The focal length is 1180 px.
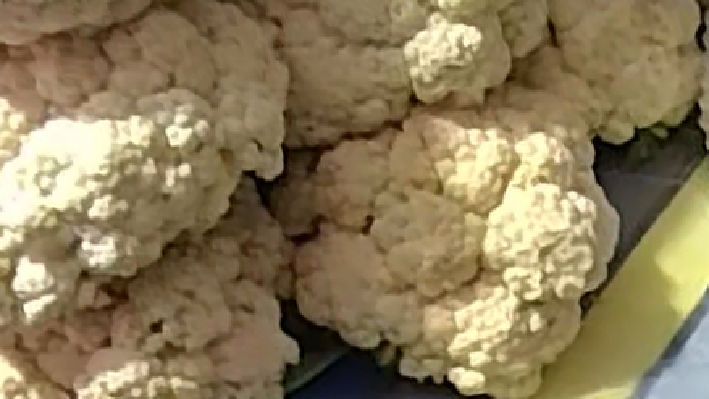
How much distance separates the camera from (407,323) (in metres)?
0.588

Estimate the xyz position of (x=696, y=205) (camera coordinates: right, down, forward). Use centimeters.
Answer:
(20.8, 0.4, 71.2)

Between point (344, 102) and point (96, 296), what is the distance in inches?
6.26

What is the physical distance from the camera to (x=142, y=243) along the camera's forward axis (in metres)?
0.483

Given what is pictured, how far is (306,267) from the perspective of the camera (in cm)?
60.8

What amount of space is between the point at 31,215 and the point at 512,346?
0.242m

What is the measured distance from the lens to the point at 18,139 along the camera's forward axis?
0.480 m

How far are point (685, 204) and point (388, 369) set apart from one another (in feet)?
0.752

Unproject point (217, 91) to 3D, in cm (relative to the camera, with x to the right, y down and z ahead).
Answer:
(-5.8, -4.6, 50.4)

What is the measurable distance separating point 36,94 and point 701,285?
0.385m

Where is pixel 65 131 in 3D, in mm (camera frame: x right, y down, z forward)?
(-115, -27, 477)

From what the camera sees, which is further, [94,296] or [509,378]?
[509,378]

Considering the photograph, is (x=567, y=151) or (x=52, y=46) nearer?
(x=52, y=46)

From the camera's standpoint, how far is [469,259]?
22.63 inches

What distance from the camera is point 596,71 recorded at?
2.210 feet

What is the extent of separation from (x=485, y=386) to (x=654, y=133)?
0.718 feet

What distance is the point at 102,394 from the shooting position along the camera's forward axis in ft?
1.686

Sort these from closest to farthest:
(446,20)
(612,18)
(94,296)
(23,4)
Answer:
(23,4) → (94,296) → (446,20) → (612,18)

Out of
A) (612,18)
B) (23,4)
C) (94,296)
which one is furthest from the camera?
(612,18)

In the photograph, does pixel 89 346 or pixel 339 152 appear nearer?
pixel 89 346

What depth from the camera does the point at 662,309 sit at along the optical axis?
0.655 metres

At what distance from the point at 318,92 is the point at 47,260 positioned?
166mm

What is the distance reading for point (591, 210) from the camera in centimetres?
59.2
